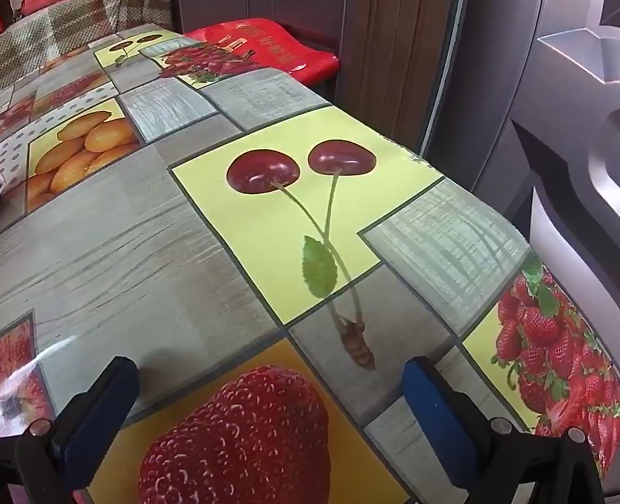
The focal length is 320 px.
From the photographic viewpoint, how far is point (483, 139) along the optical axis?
36.4 cm

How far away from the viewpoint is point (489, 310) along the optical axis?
125 mm

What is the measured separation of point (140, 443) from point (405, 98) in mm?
364

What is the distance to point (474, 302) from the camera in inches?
4.98

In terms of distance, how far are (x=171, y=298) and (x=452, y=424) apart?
11.3cm

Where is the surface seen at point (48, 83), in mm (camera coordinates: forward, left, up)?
(290, 366, 259)

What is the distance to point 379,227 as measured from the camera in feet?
0.487

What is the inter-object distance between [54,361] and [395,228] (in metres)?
0.168

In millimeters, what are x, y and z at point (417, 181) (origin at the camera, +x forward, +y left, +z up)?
(169, -61, 40)

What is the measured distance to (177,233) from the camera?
0.465 ft

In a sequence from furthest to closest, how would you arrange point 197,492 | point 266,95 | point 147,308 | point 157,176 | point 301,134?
point 266,95
point 301,134
point 157,176
point 147,308
point 197,492

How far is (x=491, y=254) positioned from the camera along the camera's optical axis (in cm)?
13.9

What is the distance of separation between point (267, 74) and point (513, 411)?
28.7 cm

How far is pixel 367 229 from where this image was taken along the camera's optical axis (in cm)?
14.7

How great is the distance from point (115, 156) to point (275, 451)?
20.1cm

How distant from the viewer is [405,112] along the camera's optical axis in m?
0.317

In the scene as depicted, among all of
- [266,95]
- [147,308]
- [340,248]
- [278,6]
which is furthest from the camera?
[278,6]

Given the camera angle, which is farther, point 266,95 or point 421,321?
point 266,95

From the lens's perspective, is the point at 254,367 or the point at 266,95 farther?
the point at 266,95

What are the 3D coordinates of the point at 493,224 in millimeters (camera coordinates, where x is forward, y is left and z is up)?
(148, -99, 16)

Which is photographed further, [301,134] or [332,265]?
[301,134]

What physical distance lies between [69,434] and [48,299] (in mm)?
92

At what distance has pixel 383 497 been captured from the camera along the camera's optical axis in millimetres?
82
